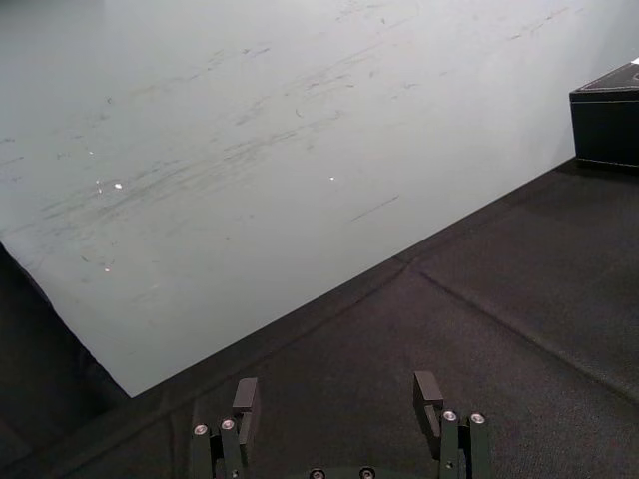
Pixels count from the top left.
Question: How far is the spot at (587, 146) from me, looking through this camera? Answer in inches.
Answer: 21.8 inches

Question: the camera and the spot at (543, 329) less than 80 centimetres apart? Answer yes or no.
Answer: yes

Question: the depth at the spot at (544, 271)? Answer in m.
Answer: 0.415 metres

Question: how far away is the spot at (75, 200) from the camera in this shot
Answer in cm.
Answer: 61.5 centimetres

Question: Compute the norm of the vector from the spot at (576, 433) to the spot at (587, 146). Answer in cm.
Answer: 45.4 centimetres

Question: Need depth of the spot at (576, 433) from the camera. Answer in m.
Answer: 0.244 metres

